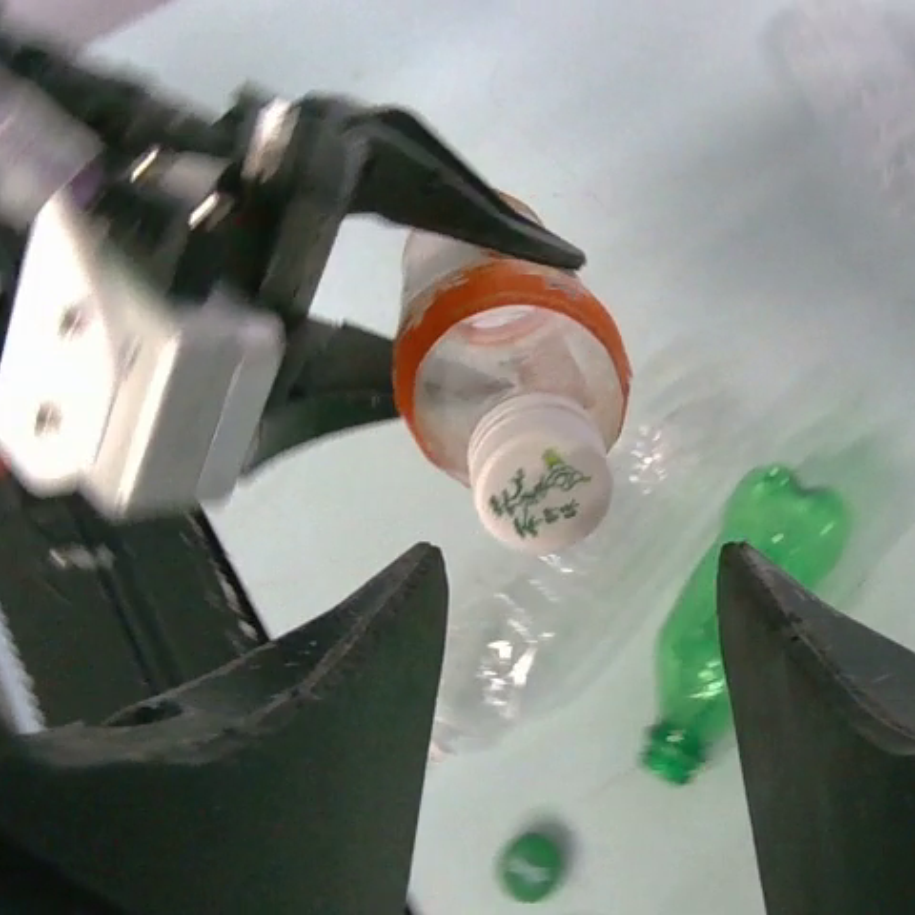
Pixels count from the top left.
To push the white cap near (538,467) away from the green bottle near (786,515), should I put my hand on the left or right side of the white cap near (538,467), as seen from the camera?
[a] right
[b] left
[a]
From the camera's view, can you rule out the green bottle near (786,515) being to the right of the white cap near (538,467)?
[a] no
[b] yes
[a]
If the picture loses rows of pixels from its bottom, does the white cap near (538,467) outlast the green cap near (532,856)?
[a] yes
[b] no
[a]
